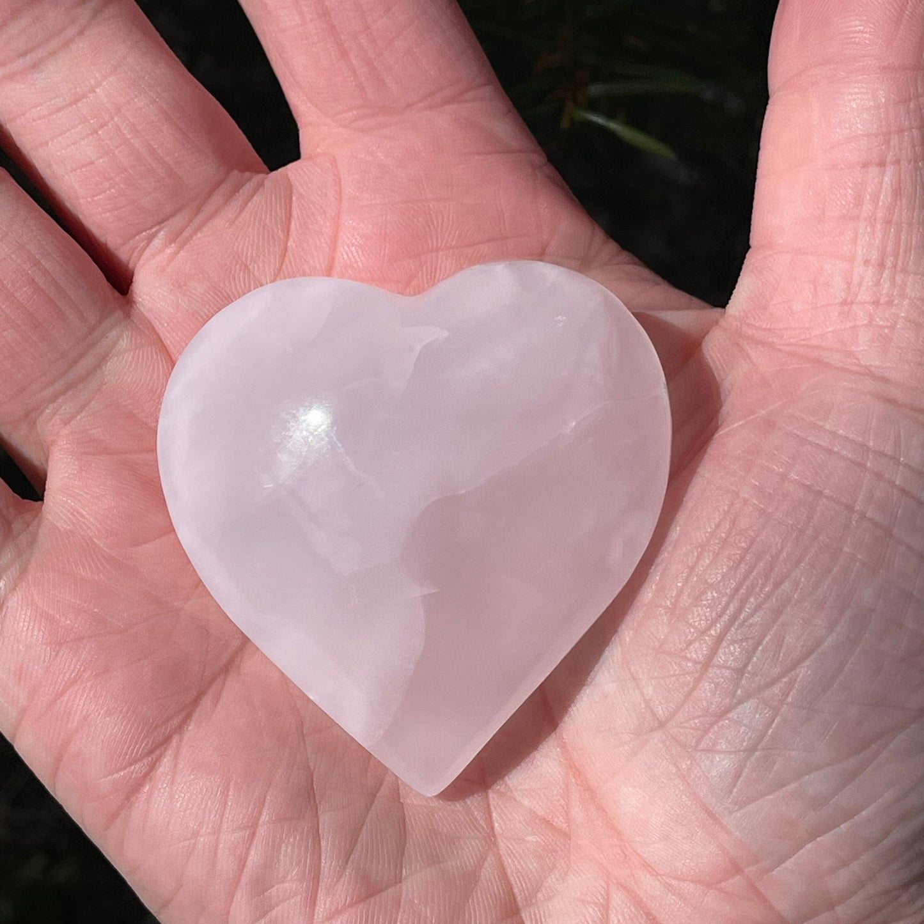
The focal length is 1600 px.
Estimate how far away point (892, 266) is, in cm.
18.8
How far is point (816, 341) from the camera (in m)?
0.192
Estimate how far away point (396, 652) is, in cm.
18.2
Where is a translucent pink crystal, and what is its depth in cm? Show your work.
Position in the image: (417, 492)
Endpoints: (213, 591), (660, 369)
Size in pixels = √((660 − 213)² + (591 − 369)²) = 499 px
Actual size ≈ 5.7 cm
Depth = focal length × actual size / size in pixels = 1600 × 5.7 / 499 = 18.3 cm
